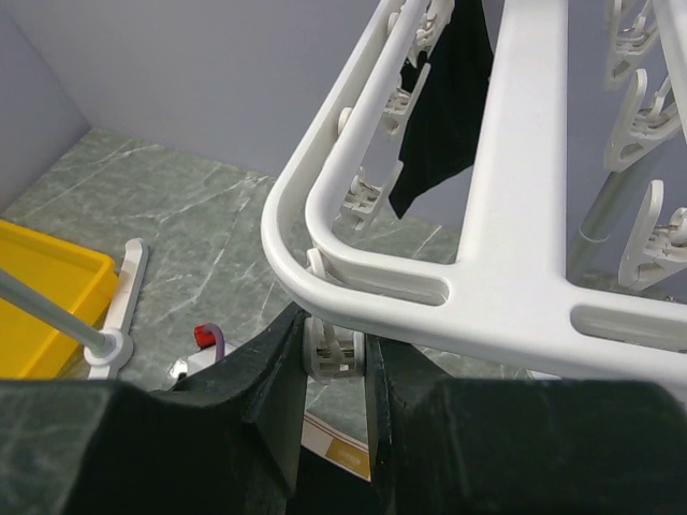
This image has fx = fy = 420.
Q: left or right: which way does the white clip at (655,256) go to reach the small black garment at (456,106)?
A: Left.
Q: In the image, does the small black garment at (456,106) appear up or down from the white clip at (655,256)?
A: Up.
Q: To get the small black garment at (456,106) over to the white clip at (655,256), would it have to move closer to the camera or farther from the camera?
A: Closer.
